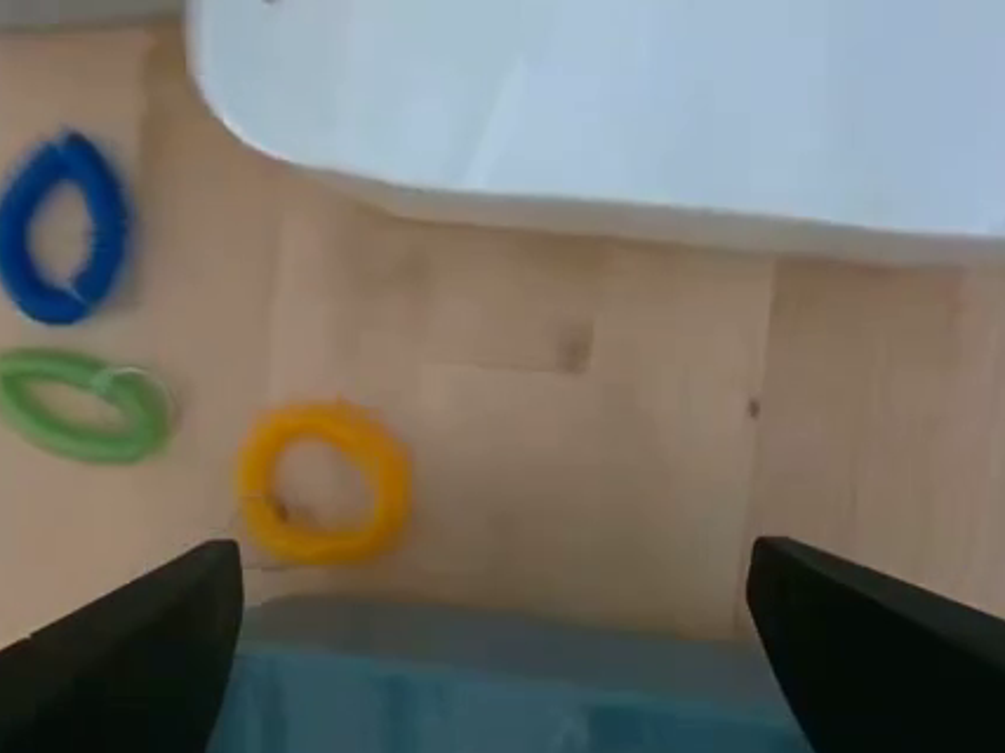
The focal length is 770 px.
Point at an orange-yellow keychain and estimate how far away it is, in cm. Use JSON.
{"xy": [342, 424], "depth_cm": 21.5}
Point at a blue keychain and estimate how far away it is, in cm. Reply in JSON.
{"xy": [69, 161], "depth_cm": 22.5}
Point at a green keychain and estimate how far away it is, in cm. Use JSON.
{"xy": [107, 445], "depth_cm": 22.5}
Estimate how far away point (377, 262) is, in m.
0.216
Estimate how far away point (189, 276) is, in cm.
22.5
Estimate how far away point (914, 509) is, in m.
0.192
